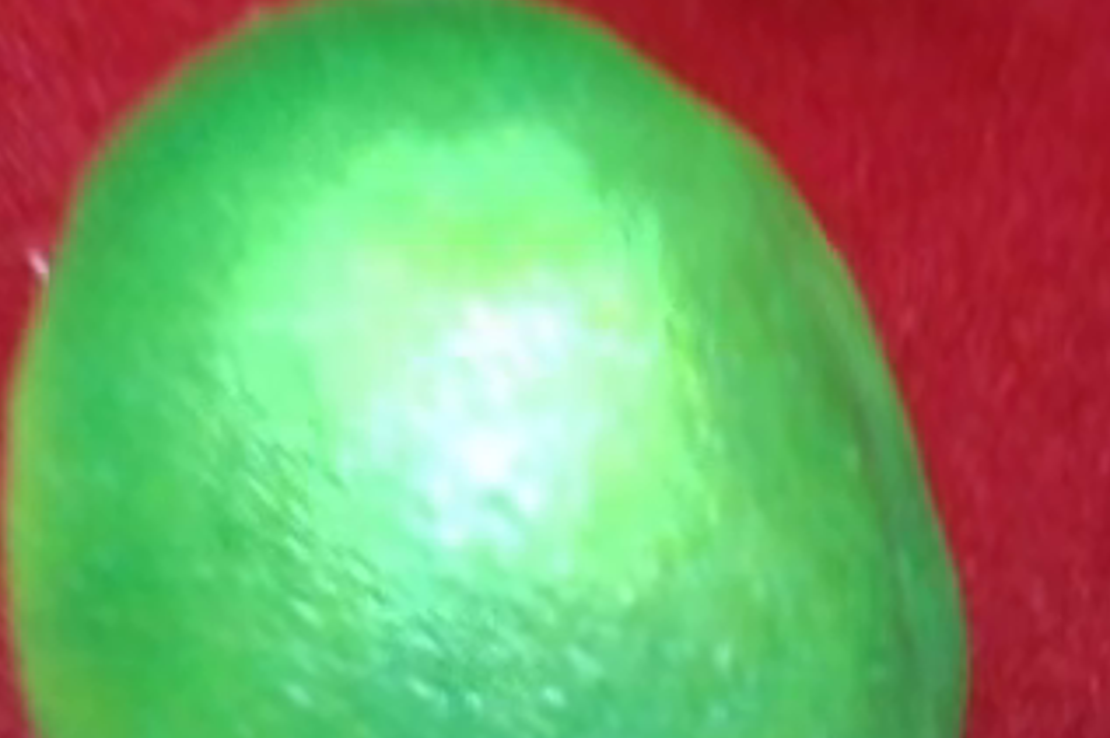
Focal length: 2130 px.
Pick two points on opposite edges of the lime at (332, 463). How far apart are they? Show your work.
True size: about 6.1 cm
Edge pixels: (8, 463), (915, 463)
Size in pixels = 915 - 8 = 907 px
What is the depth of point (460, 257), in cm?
13.1
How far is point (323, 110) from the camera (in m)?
0.140
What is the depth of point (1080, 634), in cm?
19.2
